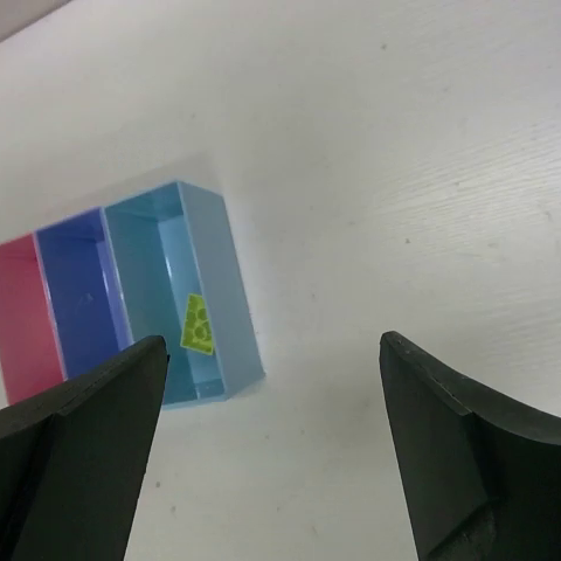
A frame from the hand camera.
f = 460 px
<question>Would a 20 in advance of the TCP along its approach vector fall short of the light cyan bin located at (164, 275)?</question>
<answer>no</answer>
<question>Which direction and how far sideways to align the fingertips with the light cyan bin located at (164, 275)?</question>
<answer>Roughly 10.6 cm to the left.</answer>
